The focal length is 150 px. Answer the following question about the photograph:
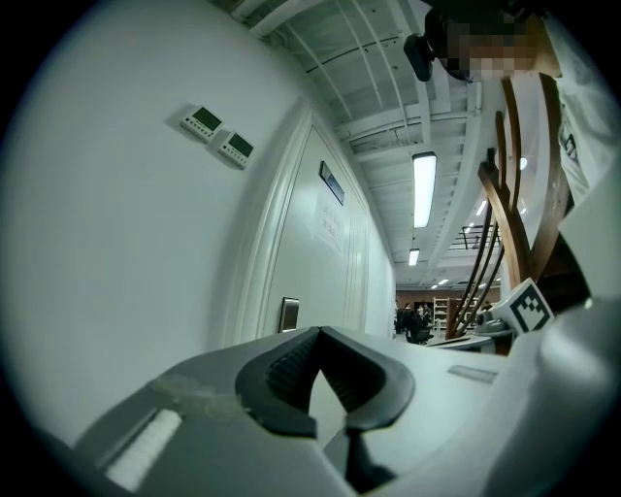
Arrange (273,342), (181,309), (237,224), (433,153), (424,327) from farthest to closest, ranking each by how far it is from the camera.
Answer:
1. (424,327)
2. (433,153)
3. (237,224)
4. (181,309)
5. (273,342)

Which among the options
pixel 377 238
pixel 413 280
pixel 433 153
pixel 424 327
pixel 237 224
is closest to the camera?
pixel 237 224

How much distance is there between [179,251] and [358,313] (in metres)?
1.103

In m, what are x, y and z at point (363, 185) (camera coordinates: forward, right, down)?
(1.411, 0.536, -0.668)

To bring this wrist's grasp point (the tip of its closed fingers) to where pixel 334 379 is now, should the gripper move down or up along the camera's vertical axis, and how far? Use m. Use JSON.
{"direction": "down", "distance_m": 0.036}

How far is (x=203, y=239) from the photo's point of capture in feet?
0.872

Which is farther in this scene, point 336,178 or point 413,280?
point 413,280

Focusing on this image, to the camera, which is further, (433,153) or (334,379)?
(433,153)

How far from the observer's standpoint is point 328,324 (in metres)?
0.672

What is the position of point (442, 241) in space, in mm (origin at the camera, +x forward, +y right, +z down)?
(2236, 2484, -163)

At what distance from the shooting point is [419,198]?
1352 millimetres

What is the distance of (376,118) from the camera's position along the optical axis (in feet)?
2.444

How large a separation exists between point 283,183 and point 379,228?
1898 mm

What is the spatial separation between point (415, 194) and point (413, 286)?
3787 mm

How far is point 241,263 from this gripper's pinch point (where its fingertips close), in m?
0.280

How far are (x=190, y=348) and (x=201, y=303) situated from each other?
10.0 cm

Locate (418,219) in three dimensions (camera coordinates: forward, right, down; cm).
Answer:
(169.3, 142.9, -40.2)

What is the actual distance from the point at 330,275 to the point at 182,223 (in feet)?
2.016

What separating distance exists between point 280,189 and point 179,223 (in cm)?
30.5

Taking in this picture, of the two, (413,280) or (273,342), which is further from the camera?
(413,280)

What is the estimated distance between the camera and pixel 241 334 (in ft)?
0.991

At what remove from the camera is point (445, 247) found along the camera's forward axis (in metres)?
2.345

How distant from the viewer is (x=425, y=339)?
2359 millimetres

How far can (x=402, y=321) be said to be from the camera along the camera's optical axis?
278.0 cm

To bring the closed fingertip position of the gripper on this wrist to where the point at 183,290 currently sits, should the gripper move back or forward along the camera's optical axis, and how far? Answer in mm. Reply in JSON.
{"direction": "forward", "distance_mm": 115}

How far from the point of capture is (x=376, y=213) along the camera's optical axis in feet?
6.291

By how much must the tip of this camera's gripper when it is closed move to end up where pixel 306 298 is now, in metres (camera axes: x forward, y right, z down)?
(0.438, -0.031, 0.135)
